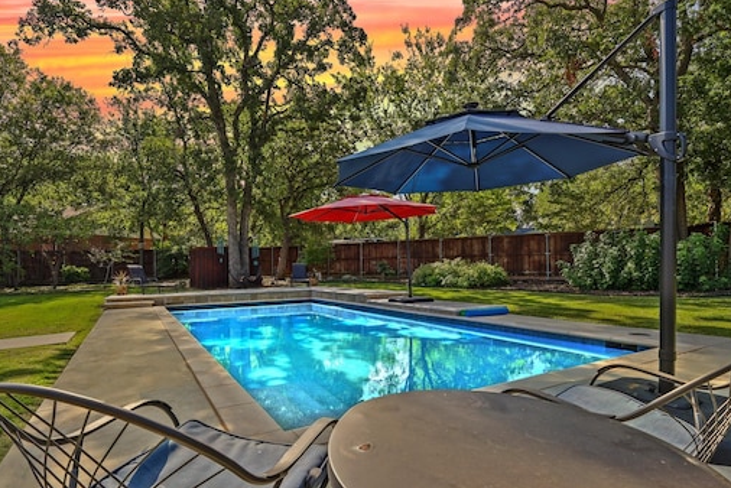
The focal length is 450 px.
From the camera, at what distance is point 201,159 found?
587 inches

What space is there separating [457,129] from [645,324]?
5.55m

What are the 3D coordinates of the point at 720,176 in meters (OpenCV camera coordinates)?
(8.43, -1.58, 10.86)

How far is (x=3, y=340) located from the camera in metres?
6.54

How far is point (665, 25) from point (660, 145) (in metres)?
0.74

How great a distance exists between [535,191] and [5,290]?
2260 cm

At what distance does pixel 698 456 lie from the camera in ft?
5.48

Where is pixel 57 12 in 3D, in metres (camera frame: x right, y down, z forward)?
(-8.83, -6.61, 13.39)

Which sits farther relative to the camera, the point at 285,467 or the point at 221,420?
the point at 221,420

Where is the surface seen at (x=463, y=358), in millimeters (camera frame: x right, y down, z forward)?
(1373, 1625, 6307)

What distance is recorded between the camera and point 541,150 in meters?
4.52

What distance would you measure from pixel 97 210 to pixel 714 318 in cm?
2344

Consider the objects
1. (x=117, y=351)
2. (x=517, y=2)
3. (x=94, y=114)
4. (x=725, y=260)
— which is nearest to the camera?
(x=117, y=351)

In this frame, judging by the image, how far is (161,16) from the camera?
13.0m

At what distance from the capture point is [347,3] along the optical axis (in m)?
15.3

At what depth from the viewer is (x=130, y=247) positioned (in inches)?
899

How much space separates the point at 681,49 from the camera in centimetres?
1283

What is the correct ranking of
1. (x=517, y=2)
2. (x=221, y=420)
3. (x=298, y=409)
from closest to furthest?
(x=221, y=420) → (x=298, y=409) → (x=517, y=2)

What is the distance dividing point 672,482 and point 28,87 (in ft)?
82.1

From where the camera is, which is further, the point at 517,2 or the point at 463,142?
the point at 517,2

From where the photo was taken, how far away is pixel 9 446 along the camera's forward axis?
281cm

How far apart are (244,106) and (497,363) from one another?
12.1 meters

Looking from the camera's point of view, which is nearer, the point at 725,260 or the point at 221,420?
the point at 221,420
